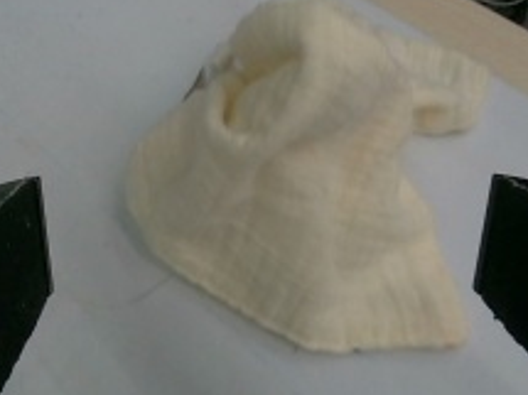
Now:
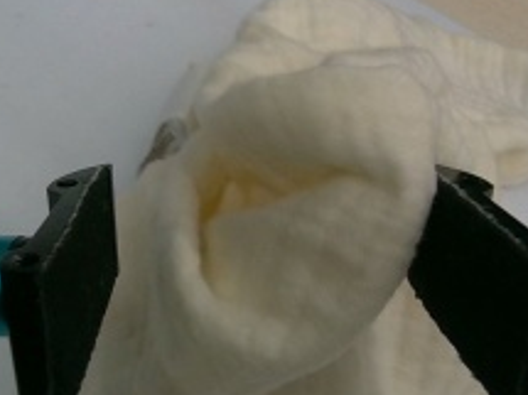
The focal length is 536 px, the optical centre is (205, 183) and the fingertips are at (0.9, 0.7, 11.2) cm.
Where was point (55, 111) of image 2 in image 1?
[127, 70]
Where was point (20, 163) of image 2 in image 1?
[103, 100]
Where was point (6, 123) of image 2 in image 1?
[93, 77]
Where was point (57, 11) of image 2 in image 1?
[127, 8]
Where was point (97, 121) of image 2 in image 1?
[155, 76]
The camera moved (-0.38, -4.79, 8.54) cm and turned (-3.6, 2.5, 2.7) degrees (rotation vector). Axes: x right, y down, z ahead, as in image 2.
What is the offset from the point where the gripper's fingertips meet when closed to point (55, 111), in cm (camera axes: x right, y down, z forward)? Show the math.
Same point in image 1: (127, 70)
Lens distortion: small
With the camera's turn undone = (127, 70) rotated by (3.6, -2.5, -2.7) degrees = (95, 38)
Shift in y = 38 - 111 = -73 px
Pixels from centre = 38 - 183 = -145 px
Depth = (focal length * move down - pixels from centre * move ahead) / shift = (536 * (-4.79) - (-145) * 8.54) / (-73) = (-2567.44 - (-1238.3)) / (-73) = -1329.14 / (-73) = 18.2 cm
Right of the camera = (x - centre x) * depth / focal length = (55 - 205) * 18.2 / 536 = -5.1 cm
Down from the camera = (y - centre y) * depth / focal length = (111 - 183) * 18.2 / 536 = -2.4 cm
Offset = (right, down, depth) - fingertips = (-5.1, -2.4, 18.2) - (0.9, 0.7, 11.2) = (-6.0, -3.1, 7.0) cm
If I closed now, would that point be between the fingertips? no
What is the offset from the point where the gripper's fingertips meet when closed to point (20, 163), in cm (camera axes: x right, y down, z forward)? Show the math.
Same point in image 1: (103, 100)
Lens distortion: small
With the camera's turn undone = (103, 100) rotated by (3.6, -2.5, -2.7) degrees = (73, 70)
Shift in y = 70 - 163 = -93 px
Pixels from centre = 70 - 183 = -113 px
Depth = (focal length * move down - pixels from centre * move ahead) / shift = (536 * (-4.79) - (-113) * 8.54) / (-93) = (-2567.44 - (-965.02)) / (-93) = -1602.42 / (-93) = 17.2 cm
Right of the camera = (x - centre x) * depth / focal length = (20 - 205) * 17.2 / 536 = -5.9 cm
Down from the camera = (y - centre y) * depth / focal length = (163 - 183) * 17.2 / 536 = -0.6 cm
Offset = (right, down, depth) - fingertips = (-5.9, -0.6, 17.2) - (0.9, 0.7, 11.2) = (-6.8, -1.3, 6.0) cm
If I closed now, would that point be between the fingertips? no
